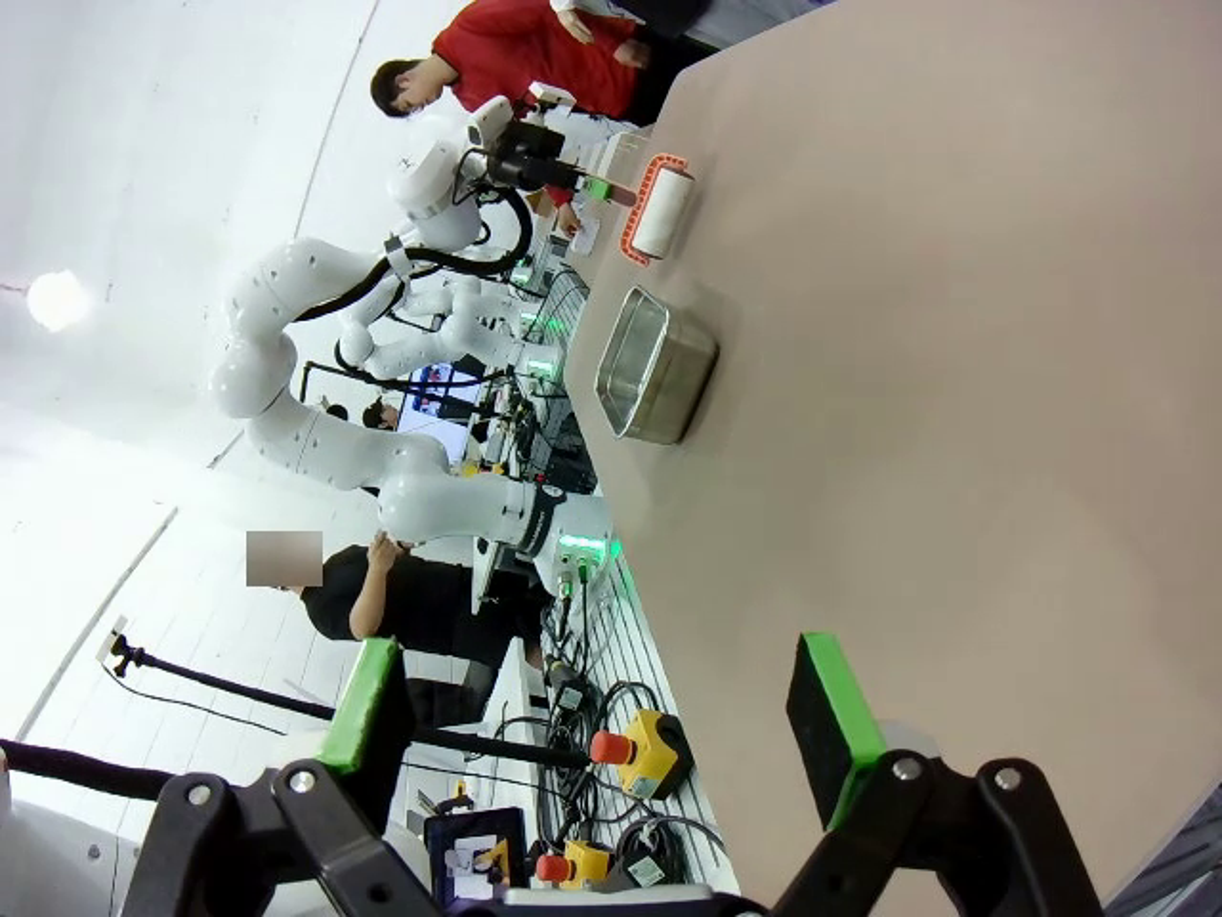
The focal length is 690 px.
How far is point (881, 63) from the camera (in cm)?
44.3
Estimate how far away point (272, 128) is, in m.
3.870
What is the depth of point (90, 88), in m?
3.310
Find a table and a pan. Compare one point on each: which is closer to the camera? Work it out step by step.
Table: pixel (955, 383), depth ≈ 31.3 cm
Pan: pixel (653, 365), depth ≈ 58.3 cm
Comparison: 31.3 < 58.3
Closer to the camera: table
